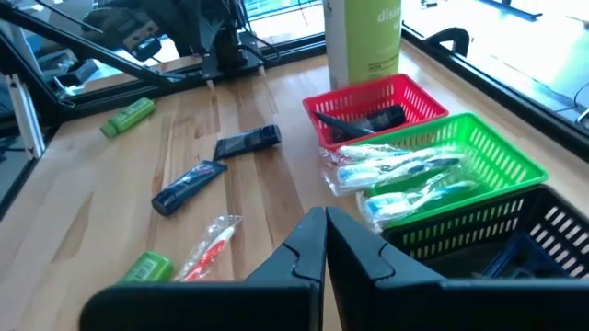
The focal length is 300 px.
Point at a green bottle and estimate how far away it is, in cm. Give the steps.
Location: (142, 108)
Edge pixels: (104, 134), (152, 101)
Size in pixels = sqrt((152 - 104)**2 + (134 - 101)**2) = 58 px
True size ~ 9.9 cm
Distance from the camera = focal length * true size / size in pixels = 300 * 9.9 / 58 = 51.2 cm
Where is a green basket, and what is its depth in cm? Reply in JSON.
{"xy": [498, 165], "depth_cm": 30.4}
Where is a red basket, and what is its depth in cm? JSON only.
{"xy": [351, 102], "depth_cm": 42.5}
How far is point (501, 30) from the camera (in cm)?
232.7
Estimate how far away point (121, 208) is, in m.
0.391
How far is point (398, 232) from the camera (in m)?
0.247
